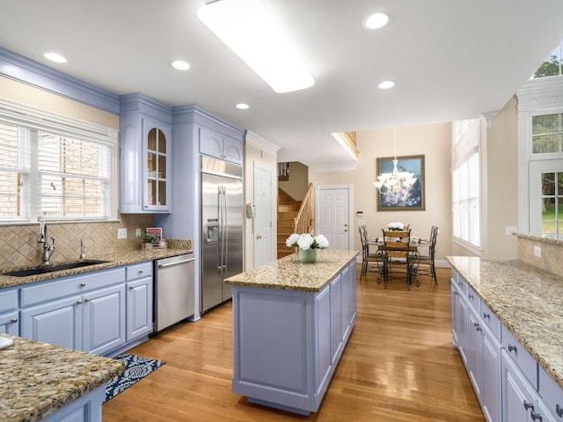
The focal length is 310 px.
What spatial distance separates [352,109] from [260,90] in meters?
1.31

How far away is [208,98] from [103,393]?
10.8ft

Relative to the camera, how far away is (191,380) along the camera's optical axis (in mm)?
2519

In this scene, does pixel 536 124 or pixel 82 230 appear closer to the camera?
pixel 82 230

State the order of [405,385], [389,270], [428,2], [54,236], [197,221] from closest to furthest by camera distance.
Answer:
[428,2]
[405,385]
[54,236]
[197,221]
[389,270]

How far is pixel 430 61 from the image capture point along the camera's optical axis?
2.74 meters

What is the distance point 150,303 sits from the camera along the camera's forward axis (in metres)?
3.29

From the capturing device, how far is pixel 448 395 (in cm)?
230

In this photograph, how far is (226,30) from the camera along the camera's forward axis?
6.68 ft

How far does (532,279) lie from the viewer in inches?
84.8

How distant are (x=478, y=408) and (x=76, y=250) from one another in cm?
370

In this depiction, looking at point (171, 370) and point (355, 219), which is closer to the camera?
point (171, 370)

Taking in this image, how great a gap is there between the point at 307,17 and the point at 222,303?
3730mm

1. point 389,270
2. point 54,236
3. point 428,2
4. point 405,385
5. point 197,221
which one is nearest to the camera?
point 428,2

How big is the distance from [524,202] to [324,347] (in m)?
3.50

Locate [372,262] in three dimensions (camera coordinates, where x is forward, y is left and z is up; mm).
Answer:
(8178, -2395, -1371)

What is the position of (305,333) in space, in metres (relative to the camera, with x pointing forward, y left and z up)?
(2.04, -0.16, -0.81)

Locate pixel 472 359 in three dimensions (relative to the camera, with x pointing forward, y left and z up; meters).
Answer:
(2.22, -1.37, -1.07)

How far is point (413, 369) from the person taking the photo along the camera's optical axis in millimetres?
2687

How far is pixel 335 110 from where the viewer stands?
4.05 m

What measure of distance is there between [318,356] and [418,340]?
1.75 metres

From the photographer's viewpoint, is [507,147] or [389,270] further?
[389,270]

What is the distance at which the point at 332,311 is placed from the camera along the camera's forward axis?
245 centimetres
